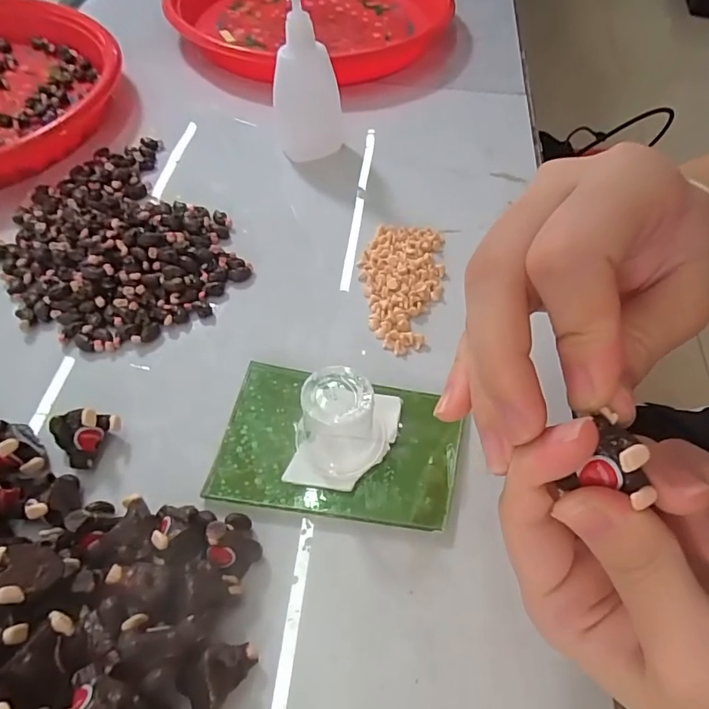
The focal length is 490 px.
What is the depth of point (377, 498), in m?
0.217
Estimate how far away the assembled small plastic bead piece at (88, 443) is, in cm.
20.9
